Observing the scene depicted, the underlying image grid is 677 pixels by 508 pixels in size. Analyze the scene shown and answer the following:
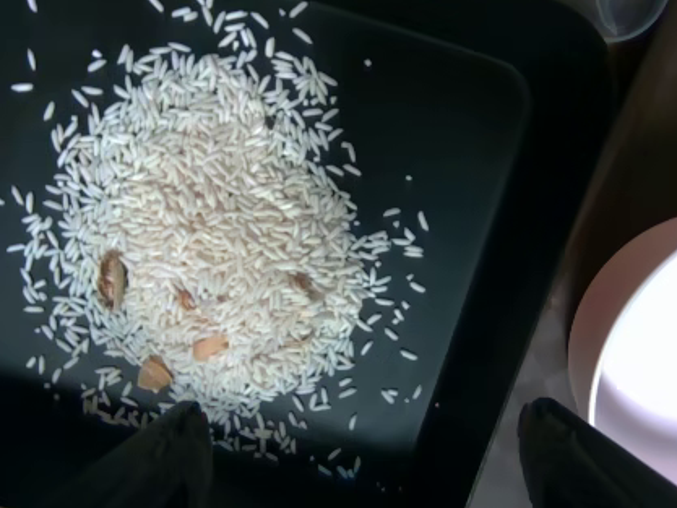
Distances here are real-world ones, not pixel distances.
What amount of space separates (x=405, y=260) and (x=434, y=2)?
0.086 metres

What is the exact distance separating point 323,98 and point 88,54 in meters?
0.079

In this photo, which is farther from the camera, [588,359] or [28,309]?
[28,309]

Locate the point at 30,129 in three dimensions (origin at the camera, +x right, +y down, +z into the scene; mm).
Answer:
(-105, -43, 182)

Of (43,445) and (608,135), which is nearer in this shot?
(608,135)

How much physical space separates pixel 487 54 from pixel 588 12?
35mm

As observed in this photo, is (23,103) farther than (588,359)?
Yes

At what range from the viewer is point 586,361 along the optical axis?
161 mm

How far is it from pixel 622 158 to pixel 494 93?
0.051 meters

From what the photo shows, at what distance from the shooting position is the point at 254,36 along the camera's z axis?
174mm

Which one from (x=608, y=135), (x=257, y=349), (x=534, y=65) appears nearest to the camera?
(x=608, y=135)

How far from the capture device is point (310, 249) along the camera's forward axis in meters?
0.184

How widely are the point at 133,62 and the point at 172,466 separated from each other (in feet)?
0.459

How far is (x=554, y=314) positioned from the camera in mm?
193

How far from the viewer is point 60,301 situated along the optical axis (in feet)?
0.641

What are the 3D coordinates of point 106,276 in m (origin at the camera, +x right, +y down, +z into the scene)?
(-0.082, 0.008, 0.190)

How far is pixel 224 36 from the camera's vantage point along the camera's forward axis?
174 millimetres

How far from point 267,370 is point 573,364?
0.110 m

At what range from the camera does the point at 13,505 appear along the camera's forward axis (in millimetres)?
173

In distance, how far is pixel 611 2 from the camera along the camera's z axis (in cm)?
16.5

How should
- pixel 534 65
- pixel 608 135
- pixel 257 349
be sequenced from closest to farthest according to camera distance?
pixel 608 135 → pixel 534 65 → pixel 257 349

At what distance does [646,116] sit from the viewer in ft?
0.578

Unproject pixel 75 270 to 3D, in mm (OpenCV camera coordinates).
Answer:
(-94, 6, 192)
